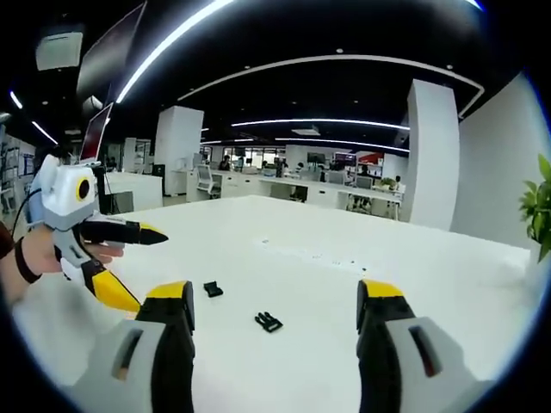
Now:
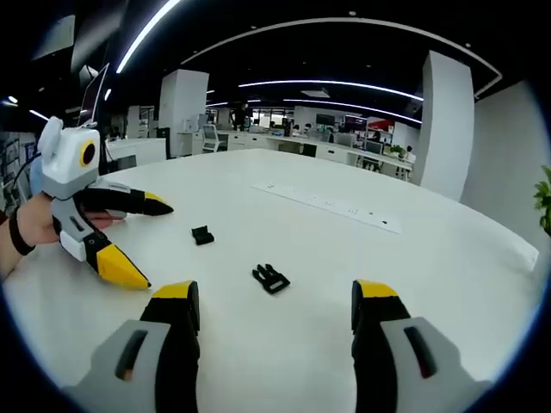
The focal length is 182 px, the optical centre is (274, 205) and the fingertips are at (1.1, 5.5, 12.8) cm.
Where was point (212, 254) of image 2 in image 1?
[221, 304]
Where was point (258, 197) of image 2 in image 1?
[254, 253]
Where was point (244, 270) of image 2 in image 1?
[248, 316]
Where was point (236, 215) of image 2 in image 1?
[236, 271]
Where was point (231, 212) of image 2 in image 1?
[231, 268]
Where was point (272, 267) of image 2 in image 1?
[269, 314]
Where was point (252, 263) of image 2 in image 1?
[254, 311]
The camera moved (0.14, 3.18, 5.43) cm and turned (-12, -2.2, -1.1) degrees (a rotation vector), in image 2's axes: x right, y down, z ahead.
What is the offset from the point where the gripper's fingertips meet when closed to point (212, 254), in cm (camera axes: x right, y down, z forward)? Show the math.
In image 1: (221, 304)
Lens distortion: too large to triangulate
Depth by eye ~ 16.5 cm
Right of the camera ~ -6.1 cm
Down from the camera ~ 4.7 cm
From the fingertips = (right, down, depth) - fingertips = (-6.1, 4.7, 16.5) - (1.1, 5.5, 12.8) = (-7.2, -0.8, 3.7) cm
Between the fingers? no
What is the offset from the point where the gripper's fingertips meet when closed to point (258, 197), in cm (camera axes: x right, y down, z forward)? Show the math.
In image 1: (254, 253)
Lens distortion: too large to triangulate
Depth by eye ~ 30.9 cm
Right of the camera = (x - centre x) * depth / focal length = (258 - 274) * 30.9 / 182 = -2.7 cm
Down from the camera = (y - centre y) * depth / focal length = (197 - 205) * 30.9 / 182 = -1.4 cm
From the fingertips = (right, down, depth) - fingertips = (-2.7, -1.4, 30.9) - (1.1, 5.5, 12.8) = (-3.8, -6.9, 18.1) cm
Between the fingers? no
